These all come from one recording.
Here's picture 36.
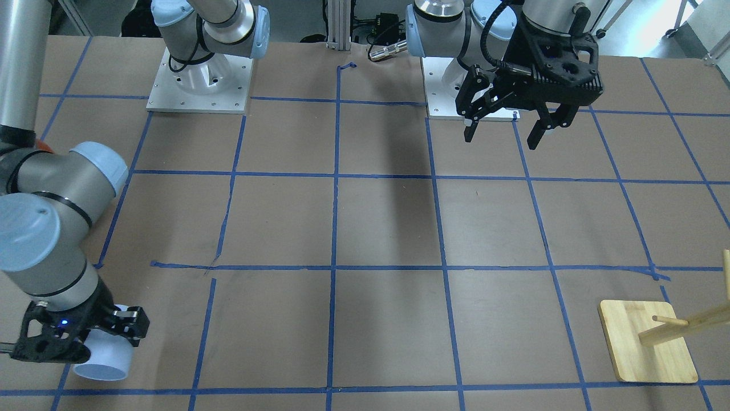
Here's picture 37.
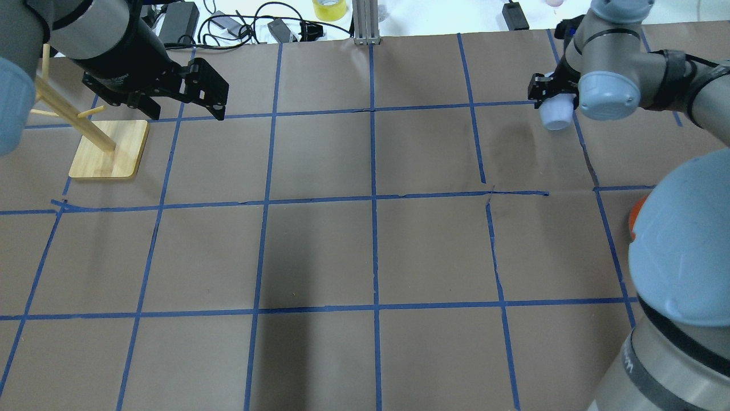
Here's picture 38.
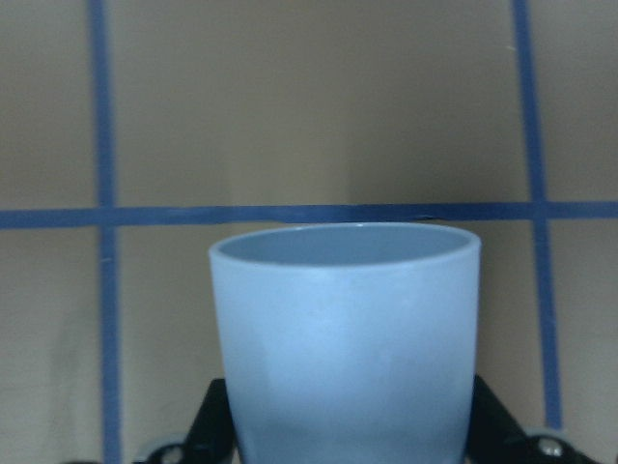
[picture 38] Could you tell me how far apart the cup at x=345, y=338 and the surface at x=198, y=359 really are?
Between the cup at x=345, y=338 and the surface at x=198, y=359, the distance is 15 centimeters.
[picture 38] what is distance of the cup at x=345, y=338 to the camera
The distance from the camera to the cup at x=345, y=338 is 11 centimeters.
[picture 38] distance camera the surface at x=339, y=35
The depth at the surface at x=339, y=35 is 25 centimeters.
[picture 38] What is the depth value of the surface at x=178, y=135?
The picture puts the surface at x=178, y=135 at a depth of 24 centimeters.
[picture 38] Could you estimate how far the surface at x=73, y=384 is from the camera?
The surface at x=73, y=384 lies at roughly 23 centimeters from the camera.
